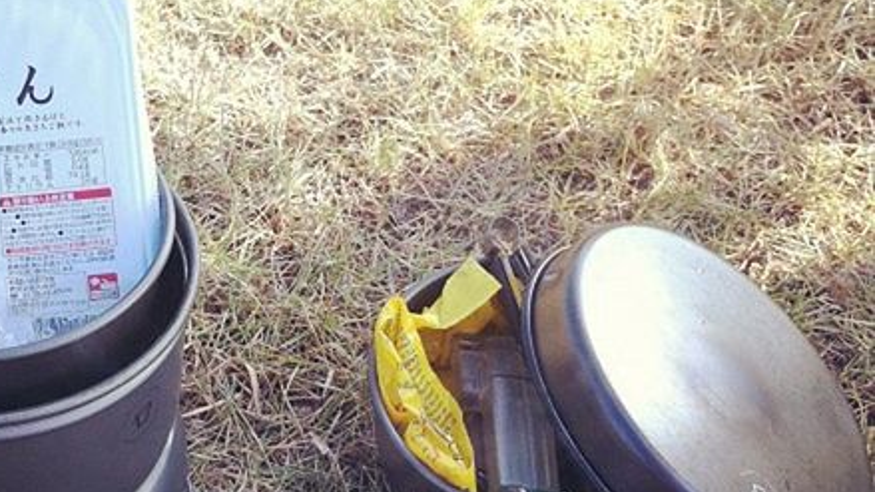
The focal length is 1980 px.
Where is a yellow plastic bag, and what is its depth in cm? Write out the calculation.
Position in the image: (419, 377)
Edges: (425, 465), (455, 271)
Size in pixels = sqrt((455 - 425)**2 + (465 - 271)**2) = 196 px
Physical size ~ 8.8 cm
Depth = focal length * physical size / size in pixels = 1980 * 8.8 / 196 = 88.9 cm
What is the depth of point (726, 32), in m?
1.16
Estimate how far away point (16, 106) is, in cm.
76.8
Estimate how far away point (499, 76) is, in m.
1.11
